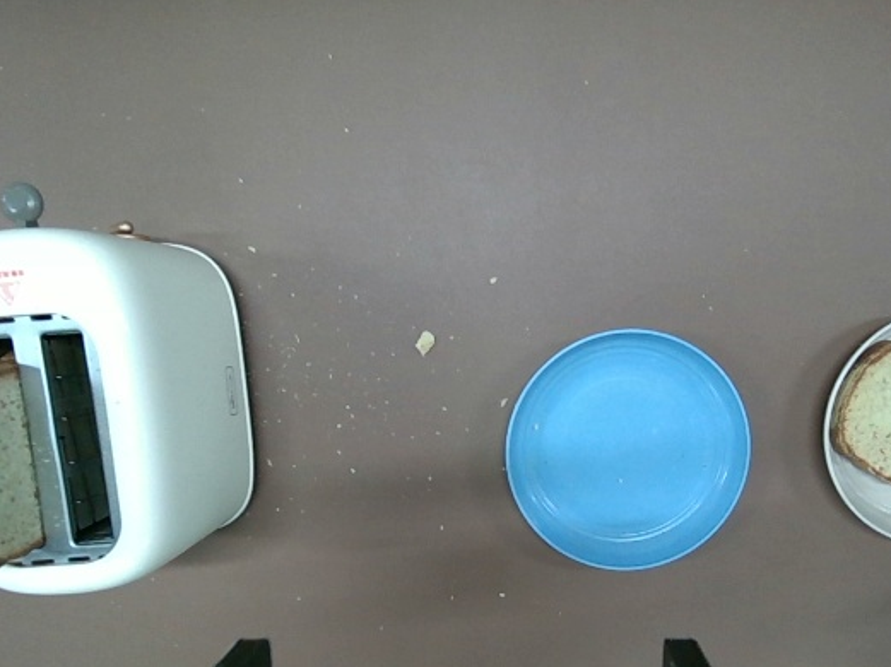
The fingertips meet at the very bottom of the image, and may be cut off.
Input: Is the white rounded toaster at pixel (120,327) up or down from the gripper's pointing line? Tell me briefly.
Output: Shift up.
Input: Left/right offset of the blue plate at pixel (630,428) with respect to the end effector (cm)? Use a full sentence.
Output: The side offset from the fingertips to the blue plate at pixel (630,428) works out to 10.8 cm right.
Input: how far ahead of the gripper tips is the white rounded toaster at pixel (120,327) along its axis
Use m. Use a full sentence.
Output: Counting only the direction the gripper points, the white rounded toaster at pixel (120,327) is ahead of the jaw tips by 0.227 m.
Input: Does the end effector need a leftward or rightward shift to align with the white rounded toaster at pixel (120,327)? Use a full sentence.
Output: Measured against the claw, the white rounded toaster at pixel (120,327) lies left.
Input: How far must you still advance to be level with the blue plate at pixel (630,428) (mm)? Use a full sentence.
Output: Only counting the approach direction, the blue plate at pixel (630,428) is forward of the fingertip plane by 389 mm.
